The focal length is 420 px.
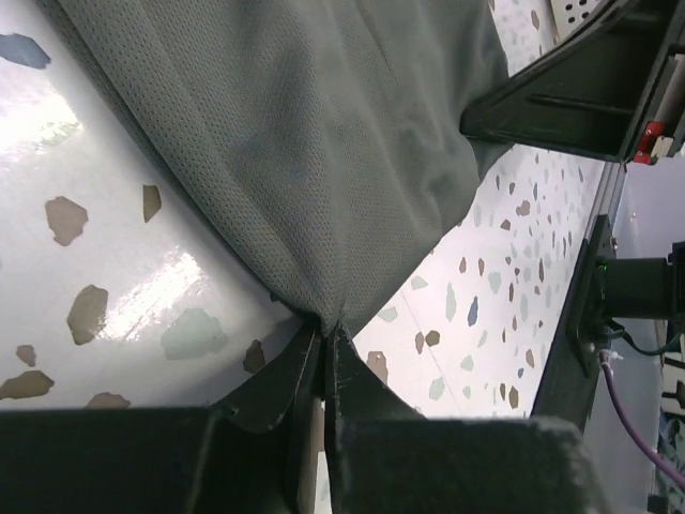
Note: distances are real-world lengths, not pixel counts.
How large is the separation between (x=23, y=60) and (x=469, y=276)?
21.9 centimetres

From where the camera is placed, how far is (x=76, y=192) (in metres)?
0.10

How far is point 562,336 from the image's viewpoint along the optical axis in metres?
0.37

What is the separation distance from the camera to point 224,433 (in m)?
0.04

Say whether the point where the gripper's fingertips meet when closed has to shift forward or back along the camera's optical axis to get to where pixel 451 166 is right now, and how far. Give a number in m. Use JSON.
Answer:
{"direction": "forward", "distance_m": 0.061}

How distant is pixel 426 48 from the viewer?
0.668 ft

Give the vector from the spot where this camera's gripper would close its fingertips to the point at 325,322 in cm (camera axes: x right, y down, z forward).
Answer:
(0.0, -0.4, -1.0)

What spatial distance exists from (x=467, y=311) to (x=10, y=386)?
211 mm

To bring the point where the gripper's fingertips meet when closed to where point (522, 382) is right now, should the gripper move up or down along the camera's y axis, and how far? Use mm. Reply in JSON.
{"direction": "down", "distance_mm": 66}

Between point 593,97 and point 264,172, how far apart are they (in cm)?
17.3

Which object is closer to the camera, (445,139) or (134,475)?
(134,475)

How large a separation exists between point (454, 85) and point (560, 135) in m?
0.06

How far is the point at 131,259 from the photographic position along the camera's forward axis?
0.11 m

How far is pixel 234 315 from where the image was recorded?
12.9cm

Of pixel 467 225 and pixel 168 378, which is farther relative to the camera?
pixel 467 225

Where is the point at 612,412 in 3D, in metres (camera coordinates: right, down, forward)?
(0.321, 0.186, 0.503)

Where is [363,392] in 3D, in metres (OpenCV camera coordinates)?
(0.003, 0.026, 0.084)

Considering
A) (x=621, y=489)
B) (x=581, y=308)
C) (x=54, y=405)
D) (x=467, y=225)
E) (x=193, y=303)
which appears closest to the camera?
(x=54, y=405)

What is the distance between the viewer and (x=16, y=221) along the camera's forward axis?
0.09 meters

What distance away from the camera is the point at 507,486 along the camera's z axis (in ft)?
0.10

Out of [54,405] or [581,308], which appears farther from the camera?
[581,308]

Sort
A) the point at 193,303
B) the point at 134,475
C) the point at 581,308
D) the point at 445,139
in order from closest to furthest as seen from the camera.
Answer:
the point at 134,475, the point at 193,303, the point at 445,139, the point at 581,308

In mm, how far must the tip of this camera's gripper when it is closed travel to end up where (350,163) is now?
63

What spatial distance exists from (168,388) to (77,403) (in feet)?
0.07

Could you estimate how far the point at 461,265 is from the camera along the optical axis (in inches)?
9.51

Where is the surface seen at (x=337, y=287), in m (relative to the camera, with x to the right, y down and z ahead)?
(-0.004, 0.009, 0.142)

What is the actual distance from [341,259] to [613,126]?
0.16 metres
